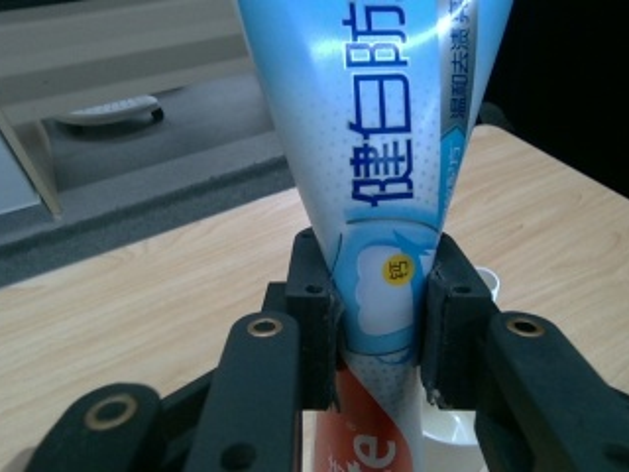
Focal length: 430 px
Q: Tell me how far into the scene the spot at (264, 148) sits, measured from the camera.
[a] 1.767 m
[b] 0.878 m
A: a
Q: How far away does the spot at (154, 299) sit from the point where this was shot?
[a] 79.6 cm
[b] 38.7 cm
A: b
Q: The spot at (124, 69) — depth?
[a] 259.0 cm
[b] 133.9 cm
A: b
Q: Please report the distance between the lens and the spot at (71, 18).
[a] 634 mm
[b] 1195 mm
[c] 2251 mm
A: b
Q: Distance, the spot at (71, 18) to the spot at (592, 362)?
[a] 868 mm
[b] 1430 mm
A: b
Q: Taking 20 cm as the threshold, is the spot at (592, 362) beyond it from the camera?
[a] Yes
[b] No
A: a
